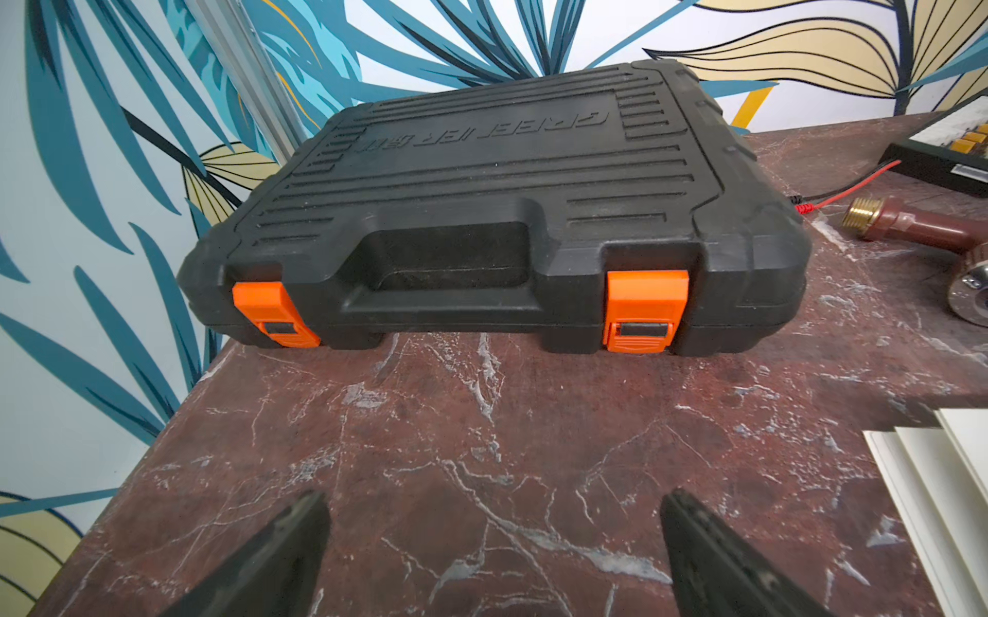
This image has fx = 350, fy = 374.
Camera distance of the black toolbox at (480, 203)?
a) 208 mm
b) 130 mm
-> a
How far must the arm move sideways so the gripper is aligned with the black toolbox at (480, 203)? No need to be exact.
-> 7 mm to the left
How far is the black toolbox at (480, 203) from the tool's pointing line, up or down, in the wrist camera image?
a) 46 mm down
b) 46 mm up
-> b
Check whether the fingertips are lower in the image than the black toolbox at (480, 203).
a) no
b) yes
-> b
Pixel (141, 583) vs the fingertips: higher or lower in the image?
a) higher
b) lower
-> b
